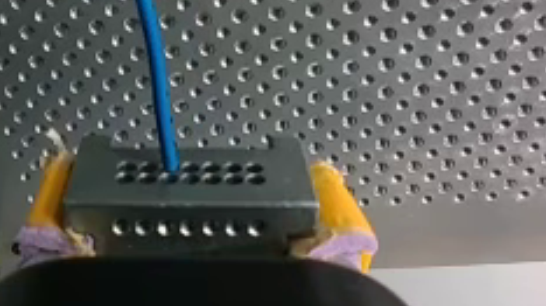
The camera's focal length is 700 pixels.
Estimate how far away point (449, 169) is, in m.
0.442
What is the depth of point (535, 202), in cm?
45.5
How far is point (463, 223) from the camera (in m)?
0.469
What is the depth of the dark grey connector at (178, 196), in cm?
12.2
